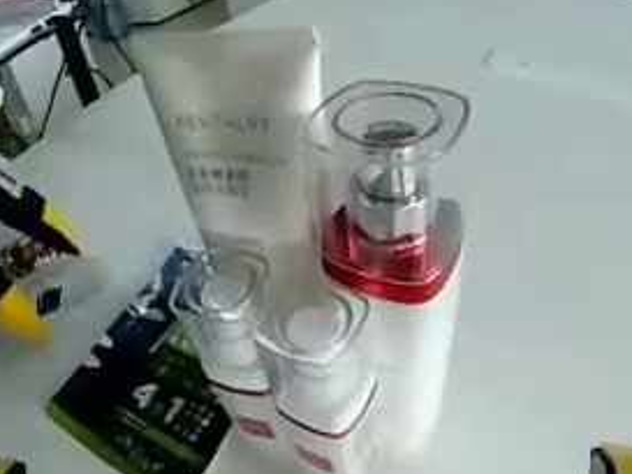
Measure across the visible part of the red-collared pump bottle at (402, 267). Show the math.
True span ≈ 4.0 cm
Endpoints: (322, 265), (459, 270)
Span in pixels = √((459 − 322)² + (270 − 265)²) = 137 px
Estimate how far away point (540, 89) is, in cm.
45.2
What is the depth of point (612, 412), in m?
0.20
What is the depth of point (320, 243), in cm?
14.3
